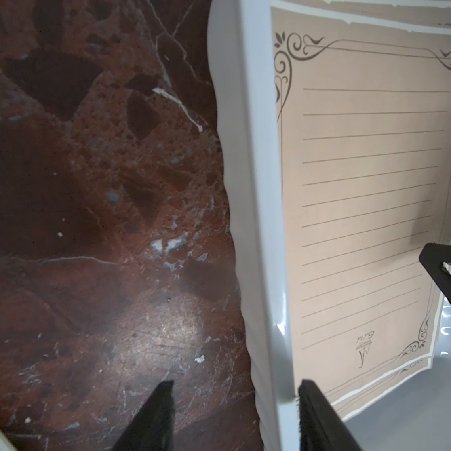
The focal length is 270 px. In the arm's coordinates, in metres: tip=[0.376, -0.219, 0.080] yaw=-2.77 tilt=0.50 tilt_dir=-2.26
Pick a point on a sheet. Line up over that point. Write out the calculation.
Sheet: pixel (380, 83)
Spot straight below the gripper: (186, 310)
Offset right in the image ≈ 0.123 m
Offset up in the image ≈ 0.121 m
Image right, in the arm's axes = (cos(yaw), sin(yaw)) = (cos(-2.77), sin(-2.77)) = (-0.932, -0.363)
Image up, in the arm's axes = (-sin(yaw), cos(yaw)) = (0.363, -0.932)
Move = offset right · image right + offset up · image up = 0.123 · (-0.932, -0.363) + 0.121 · (0.363, -0.932) = (-0.071, -0.157) m
New position = tip + move = (0.376, -0.219) + (-0.071, -0.157) = (0.305, -0.376) m
Distance to move = √((-0.071)² + (-0.157)²) = 0.172 m
Already lined up (within 0.02 m)? 0.172 ≥ 0.02, so no
